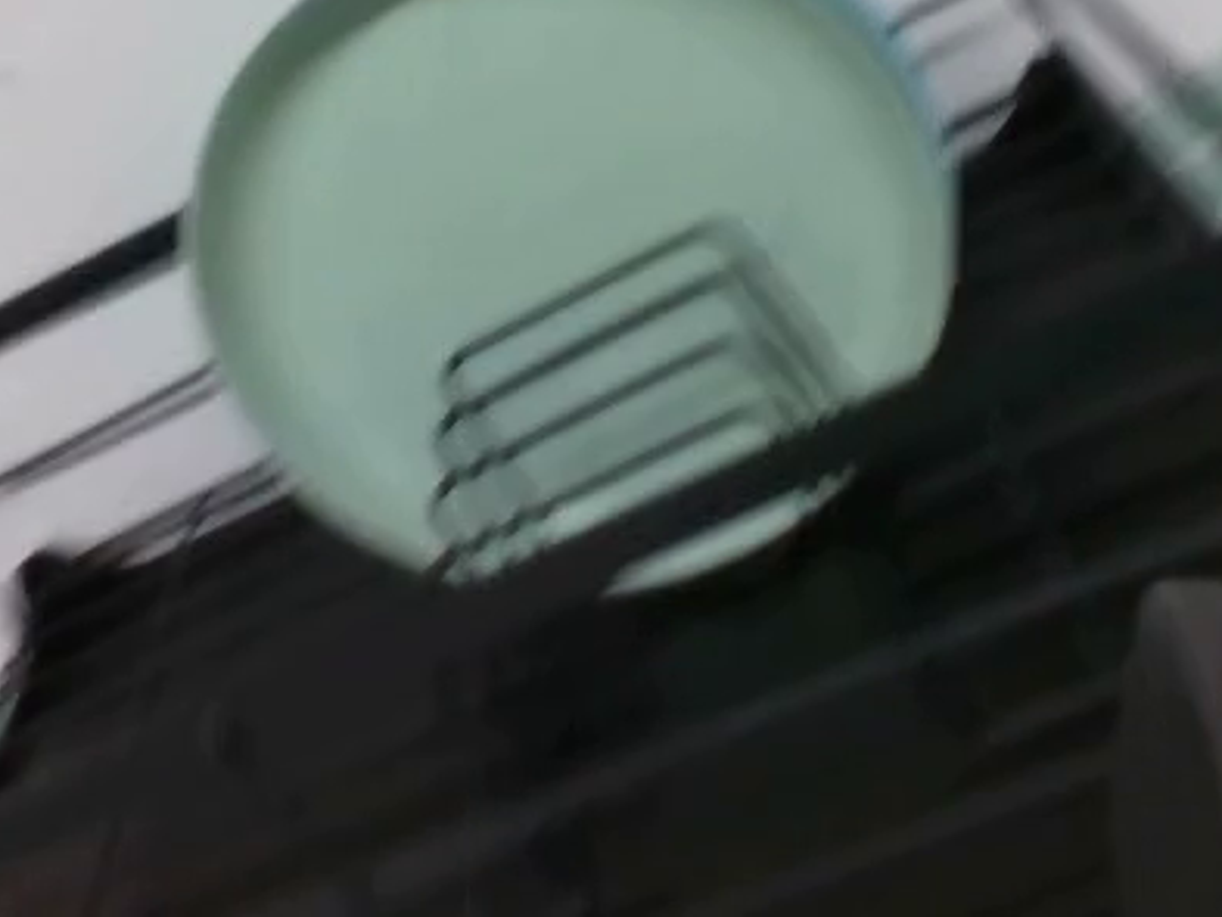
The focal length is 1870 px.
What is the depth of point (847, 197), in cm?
47.4
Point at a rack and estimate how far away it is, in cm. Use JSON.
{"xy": [461, 735], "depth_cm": 47.6}
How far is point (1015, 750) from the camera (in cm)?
38.0
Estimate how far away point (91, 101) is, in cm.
58.4
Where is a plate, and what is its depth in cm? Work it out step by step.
Location: (551, 175)
Edge pixels: (219, 361), (898, 43)
Size in the image = √((898 - 219)² + (361 - 43)²) = 750 px
Actual size ≈ 19.2 cm
Depth = focal length · actual size / size in the image = 1870 · 19.2 / 750 = 47.9 cm
